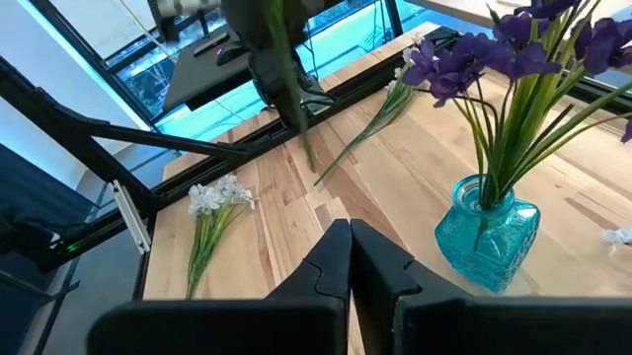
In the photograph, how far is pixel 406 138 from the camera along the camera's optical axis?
54.5 centimetres

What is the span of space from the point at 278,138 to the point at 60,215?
9.271 feet

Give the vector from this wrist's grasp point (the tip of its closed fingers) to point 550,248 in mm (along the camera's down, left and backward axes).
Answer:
(53, -228, -224)

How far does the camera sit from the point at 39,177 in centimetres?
258.3

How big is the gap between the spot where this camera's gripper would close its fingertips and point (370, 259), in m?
0.034

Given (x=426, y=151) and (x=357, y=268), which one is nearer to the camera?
(x=357, y=268)

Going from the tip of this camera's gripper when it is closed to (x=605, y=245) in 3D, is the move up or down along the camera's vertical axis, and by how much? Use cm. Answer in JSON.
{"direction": "down", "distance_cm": 4.6}

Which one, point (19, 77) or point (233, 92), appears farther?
point (233, 92)

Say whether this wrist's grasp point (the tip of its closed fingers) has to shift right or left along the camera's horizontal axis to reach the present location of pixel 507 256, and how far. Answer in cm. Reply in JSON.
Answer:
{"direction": "right", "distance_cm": 14.1}

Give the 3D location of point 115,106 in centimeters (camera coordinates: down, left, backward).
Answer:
(-74.3, 209.0, -320.1)

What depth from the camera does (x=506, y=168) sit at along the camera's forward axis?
23.2 centimetres

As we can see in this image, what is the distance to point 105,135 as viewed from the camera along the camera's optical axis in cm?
57.9

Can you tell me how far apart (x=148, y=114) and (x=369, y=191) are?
328.7 cm

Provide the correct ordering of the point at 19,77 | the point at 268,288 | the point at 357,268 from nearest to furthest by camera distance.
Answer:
the point at 357,268, the point at 268,288, the point at 19,77

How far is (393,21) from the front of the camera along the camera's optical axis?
260.1cm

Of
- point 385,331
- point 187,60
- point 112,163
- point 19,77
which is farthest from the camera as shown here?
point 187,60

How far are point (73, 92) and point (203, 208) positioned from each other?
3.371 m

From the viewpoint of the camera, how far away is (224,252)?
0.524m

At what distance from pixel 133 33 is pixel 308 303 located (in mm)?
3350

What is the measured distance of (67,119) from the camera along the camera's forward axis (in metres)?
0.544

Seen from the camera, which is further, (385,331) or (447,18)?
(447,18)

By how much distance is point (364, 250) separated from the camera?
0.264ft

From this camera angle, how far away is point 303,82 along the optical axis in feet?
2.388

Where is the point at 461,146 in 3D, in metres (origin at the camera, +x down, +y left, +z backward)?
(-0.050, -0.210, -0.482)

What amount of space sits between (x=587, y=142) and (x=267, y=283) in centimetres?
45.6

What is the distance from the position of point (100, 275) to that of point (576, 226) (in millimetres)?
2619

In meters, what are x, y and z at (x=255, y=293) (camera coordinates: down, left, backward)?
(0.158, 0.093, -0.443)
